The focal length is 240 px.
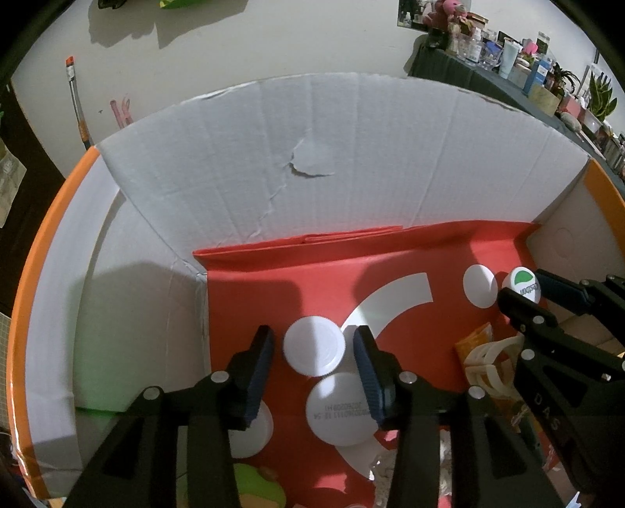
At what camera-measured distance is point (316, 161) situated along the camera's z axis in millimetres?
82

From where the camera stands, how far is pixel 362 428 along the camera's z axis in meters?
0.09

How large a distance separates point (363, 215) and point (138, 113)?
1.10 m

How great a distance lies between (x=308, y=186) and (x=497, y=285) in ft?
0.48

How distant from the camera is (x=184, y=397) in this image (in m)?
0.07

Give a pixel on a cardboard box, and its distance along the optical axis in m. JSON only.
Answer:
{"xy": [242, 164], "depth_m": 0.077}

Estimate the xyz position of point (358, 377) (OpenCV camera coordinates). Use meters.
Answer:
(0.022, 0.050, 0.104)

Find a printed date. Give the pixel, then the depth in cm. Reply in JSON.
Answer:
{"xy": [340, 408], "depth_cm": 9.7}

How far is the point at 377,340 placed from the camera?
12.5 centimetres

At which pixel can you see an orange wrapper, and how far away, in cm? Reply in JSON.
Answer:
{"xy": [473, 344], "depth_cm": 11.3}

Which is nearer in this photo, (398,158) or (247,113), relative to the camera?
(247,113)

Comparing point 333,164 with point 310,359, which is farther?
point 310,359

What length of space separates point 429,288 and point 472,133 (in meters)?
0.09

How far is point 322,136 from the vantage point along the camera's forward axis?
0.07 meters

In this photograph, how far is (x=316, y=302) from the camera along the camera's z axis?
132 millimetres

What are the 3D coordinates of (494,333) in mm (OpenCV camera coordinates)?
(121, 42, 122)

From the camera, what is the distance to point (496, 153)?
0.07 meters

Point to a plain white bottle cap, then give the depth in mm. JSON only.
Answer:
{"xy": [314, 351], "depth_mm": 108}

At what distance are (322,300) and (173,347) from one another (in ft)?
0.27

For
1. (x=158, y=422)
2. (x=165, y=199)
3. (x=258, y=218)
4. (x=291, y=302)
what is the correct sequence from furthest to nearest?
1. (x=291, y=302)
2. (x=258, y=218)
3. (x=165, y=199)
4. (x=158, y=422)

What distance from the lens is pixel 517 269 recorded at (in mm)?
121

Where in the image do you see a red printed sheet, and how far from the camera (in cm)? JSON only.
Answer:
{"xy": [273, 281], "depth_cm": 13.7}
